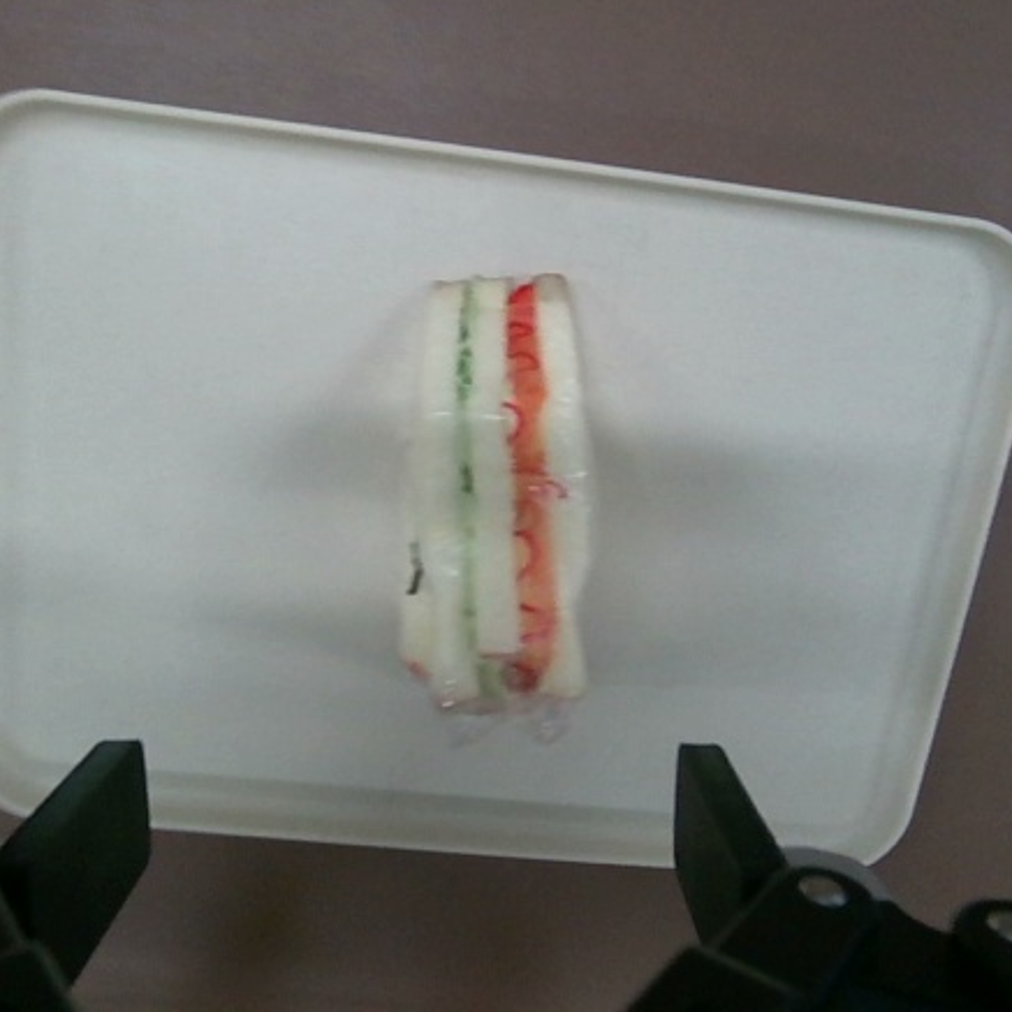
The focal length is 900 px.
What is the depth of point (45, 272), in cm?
30.7
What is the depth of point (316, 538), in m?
0.33
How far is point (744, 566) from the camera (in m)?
0.34
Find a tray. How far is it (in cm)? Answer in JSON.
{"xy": [184, 292], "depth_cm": 31.1}
